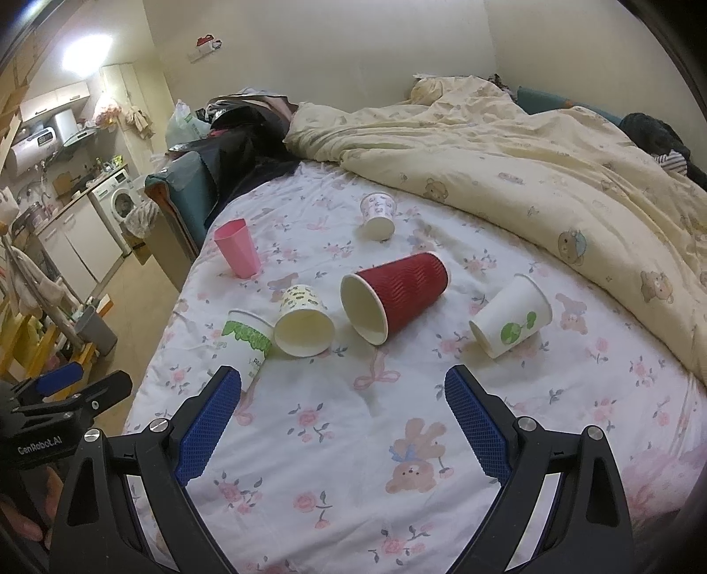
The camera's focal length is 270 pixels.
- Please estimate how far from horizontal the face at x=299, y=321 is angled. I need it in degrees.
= 81
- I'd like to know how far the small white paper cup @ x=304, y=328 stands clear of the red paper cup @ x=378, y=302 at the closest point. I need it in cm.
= 2.7
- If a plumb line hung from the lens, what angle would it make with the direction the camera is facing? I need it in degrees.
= 49
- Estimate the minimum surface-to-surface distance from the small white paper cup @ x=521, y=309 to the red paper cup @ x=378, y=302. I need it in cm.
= 6.0
